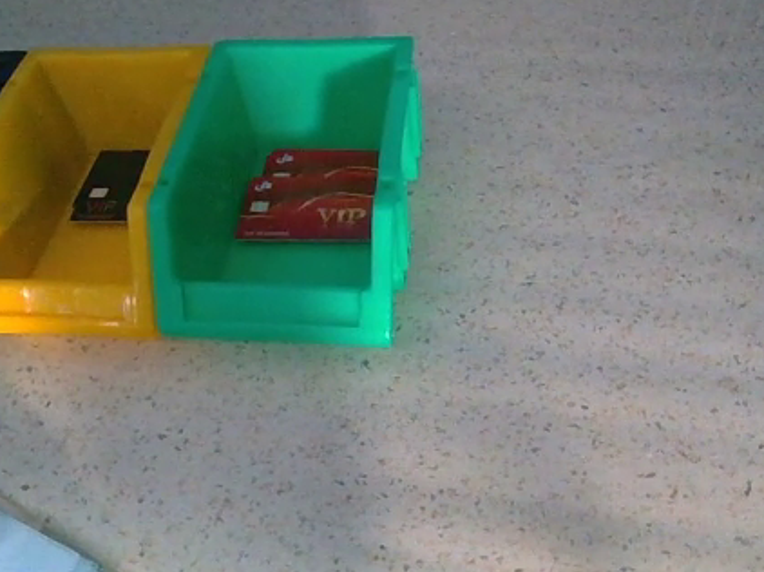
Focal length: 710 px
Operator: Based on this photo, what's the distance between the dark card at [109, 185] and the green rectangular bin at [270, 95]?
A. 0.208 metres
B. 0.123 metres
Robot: B
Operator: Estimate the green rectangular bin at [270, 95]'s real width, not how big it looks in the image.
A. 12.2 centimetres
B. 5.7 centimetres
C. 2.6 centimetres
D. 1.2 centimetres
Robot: A
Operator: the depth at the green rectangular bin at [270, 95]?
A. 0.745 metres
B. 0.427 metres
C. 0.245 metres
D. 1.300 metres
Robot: B
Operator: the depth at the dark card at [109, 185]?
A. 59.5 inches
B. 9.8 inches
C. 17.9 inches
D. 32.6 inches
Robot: C
